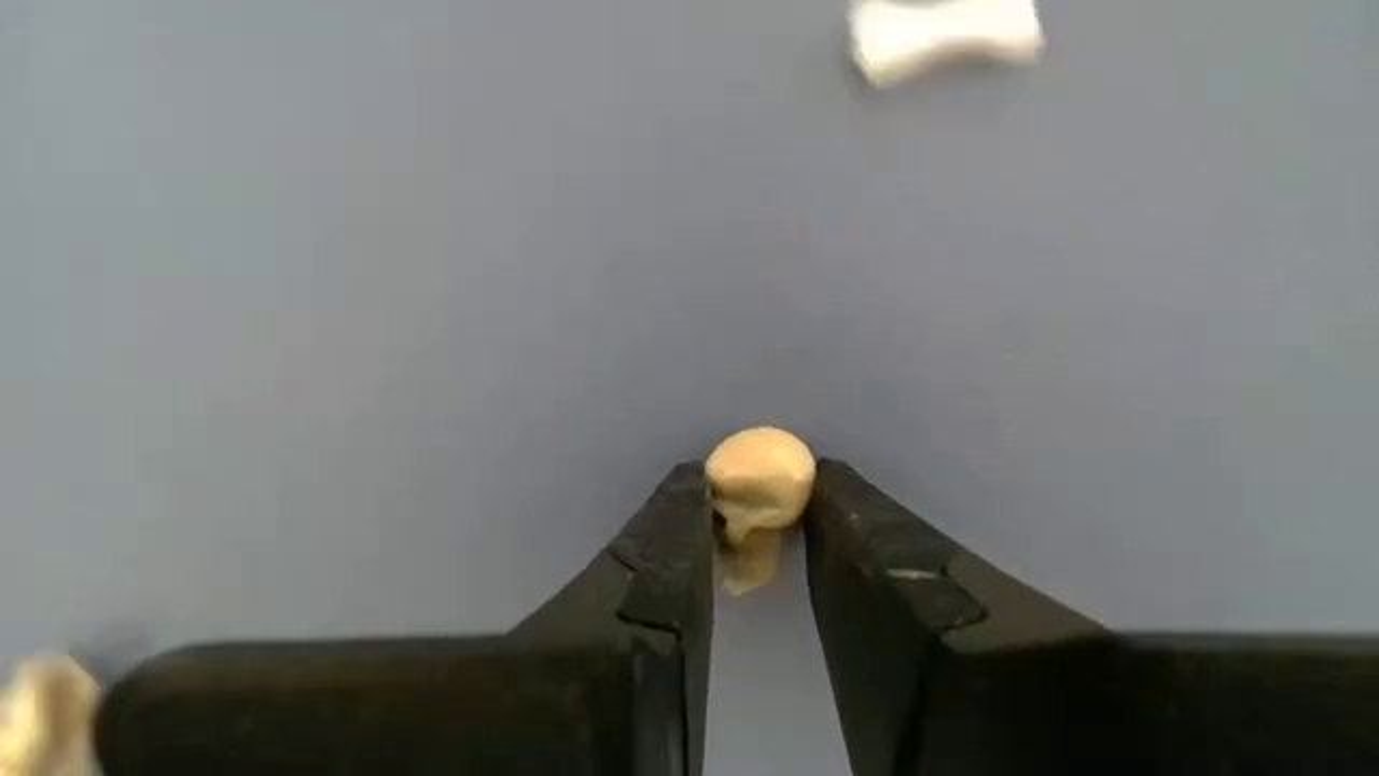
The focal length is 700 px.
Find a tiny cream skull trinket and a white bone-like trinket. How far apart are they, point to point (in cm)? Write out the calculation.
Tiny cream skull trinket: at (757, 486), depth ≈ 9.5 cm
White bone-like trinket: at (944, 35), depth ≈ 9.8 cm
Gap in the image plane ≈ 6.8 cm
Depth gap = 9.8 − 9.5 = 0.3 cm
Distance = √(gap in the image plane² + depth gap²) = √(6.8² + 0.3²) = 6.8 cm
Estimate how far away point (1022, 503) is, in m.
0.105
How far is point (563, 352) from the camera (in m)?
0.106
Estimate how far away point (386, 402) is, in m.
0.108
